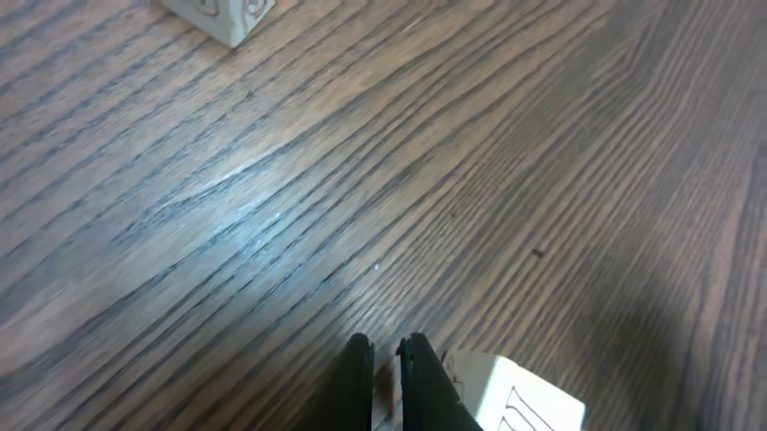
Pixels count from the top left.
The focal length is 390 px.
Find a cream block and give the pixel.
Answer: (526,406)
